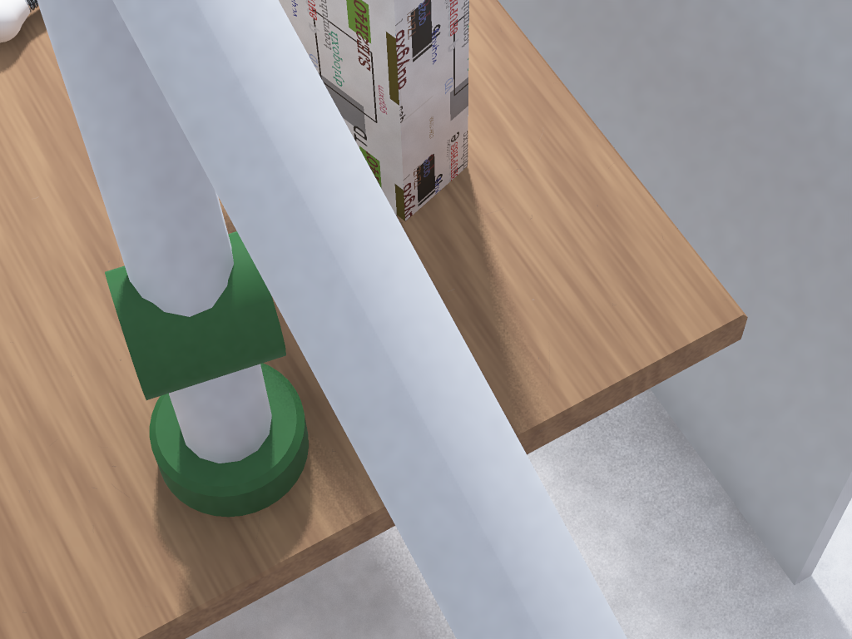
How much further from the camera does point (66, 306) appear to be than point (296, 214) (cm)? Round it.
It's 44 cm deeper.

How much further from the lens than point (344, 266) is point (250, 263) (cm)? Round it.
My estimate is 24 cm.

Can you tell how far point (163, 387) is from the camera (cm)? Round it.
75 cm, roughly.

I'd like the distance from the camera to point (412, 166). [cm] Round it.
That's 93 cm.

